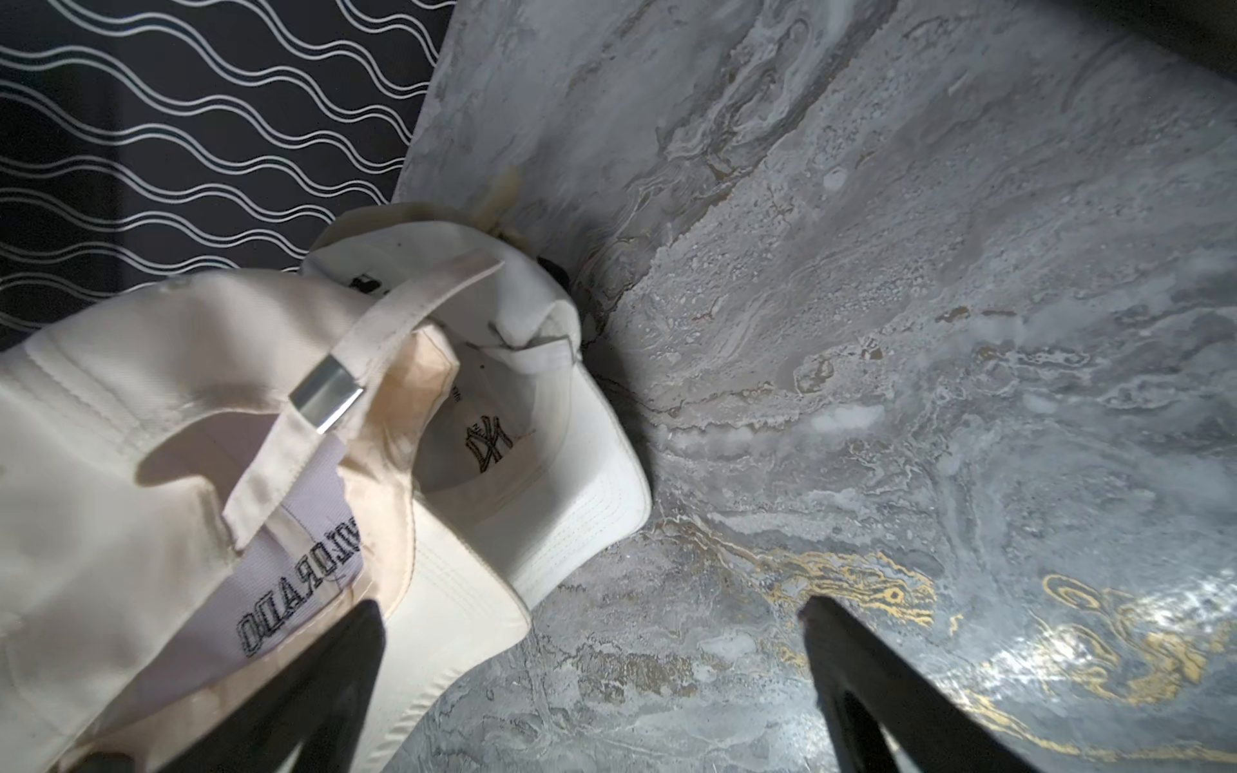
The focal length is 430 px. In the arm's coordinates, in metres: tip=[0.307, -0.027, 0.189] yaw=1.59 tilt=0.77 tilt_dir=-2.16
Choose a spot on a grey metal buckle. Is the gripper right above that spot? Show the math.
Grey metal buckle: at (324, 395)
Going straight down, the gripper lands at: (809, 462)
Offset right in the picture ≈ -0.116 m
Offset up in the picture ≈ 0.040 m
Picture right, in the arm's axes = (cos(yaw), sin(yaw)) = (cos(1.59), sin(1.59)) = (-0.019, 1.000)
Picture up, in the arm's axes = (-sin(yaw), cos(yaw)) = (-1.000, -0.019)
Move = offset right × picture right + offset up × picture up = -0.116 × (-0.019, 1.000) + 0.040 × (-1.000, -0.019) = (-0.038, -0.117) m
New position = tip + move = (0.307, -0.027) + (-0.038, -0.117) = (0.269, -0.144) m
Distance to move = √((-0.038)² + (-0.117)²) = 0.123 m
Lined up (within 0.02 m)? 0.123 ≥ 0.02, so no
